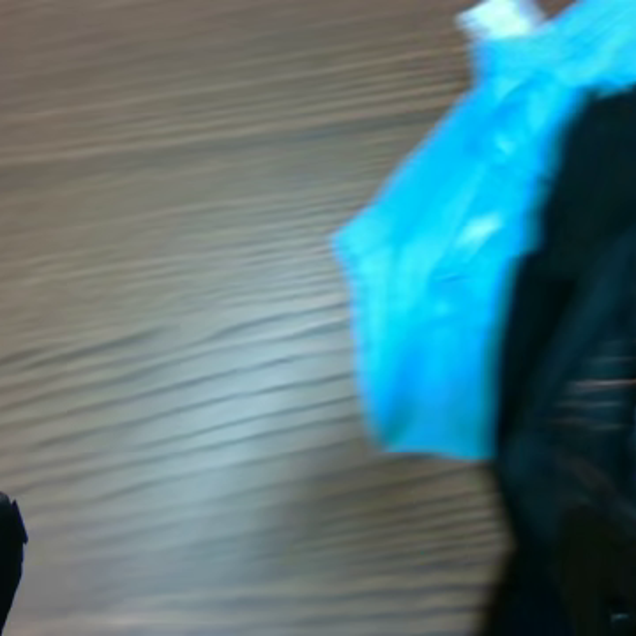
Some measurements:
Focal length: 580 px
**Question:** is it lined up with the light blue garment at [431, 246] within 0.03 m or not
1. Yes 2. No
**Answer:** 2. No

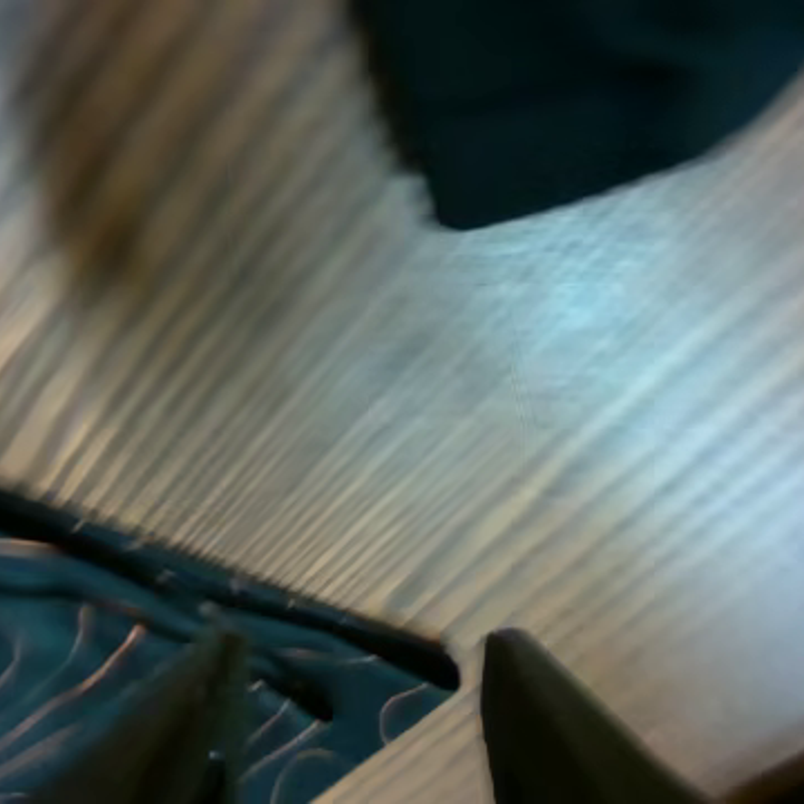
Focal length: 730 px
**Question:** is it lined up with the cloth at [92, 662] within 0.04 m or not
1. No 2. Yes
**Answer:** 1. No

